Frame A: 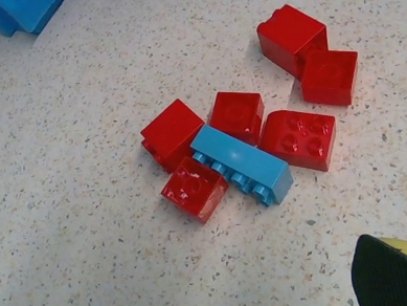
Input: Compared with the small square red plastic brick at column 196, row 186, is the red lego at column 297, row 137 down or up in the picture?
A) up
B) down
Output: A) up
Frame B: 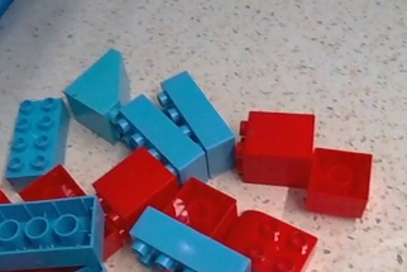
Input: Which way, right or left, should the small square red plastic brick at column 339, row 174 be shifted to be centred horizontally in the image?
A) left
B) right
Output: A) left
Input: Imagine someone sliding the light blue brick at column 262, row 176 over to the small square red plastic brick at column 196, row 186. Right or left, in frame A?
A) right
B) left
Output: B) left
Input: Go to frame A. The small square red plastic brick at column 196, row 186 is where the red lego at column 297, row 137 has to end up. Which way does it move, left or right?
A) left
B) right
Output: A) left
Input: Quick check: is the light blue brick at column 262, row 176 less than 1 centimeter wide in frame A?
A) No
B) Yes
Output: A) No
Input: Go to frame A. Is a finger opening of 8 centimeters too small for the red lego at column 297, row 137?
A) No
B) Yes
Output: A) No
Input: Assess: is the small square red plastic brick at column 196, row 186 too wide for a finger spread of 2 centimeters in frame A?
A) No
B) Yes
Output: B) Yes
